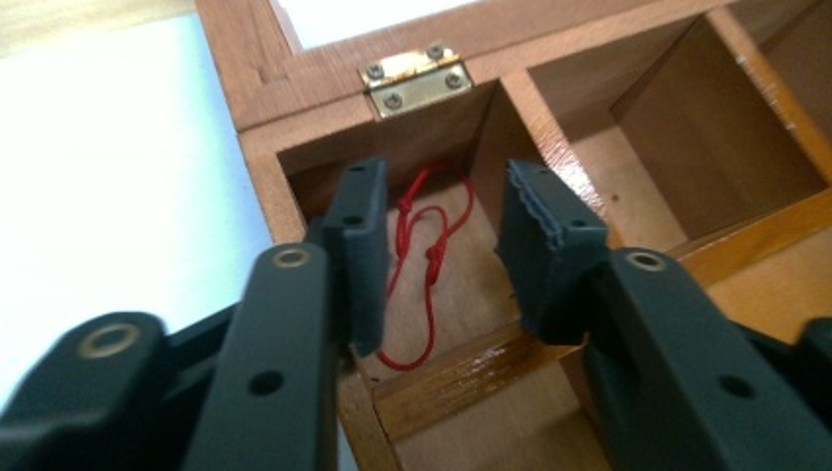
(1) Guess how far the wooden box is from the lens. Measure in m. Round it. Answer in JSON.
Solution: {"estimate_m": 0.14}
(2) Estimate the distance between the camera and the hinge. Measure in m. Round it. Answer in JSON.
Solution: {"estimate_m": 0.10}
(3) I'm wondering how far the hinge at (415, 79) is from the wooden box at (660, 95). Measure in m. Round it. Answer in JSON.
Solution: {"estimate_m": 0.09}
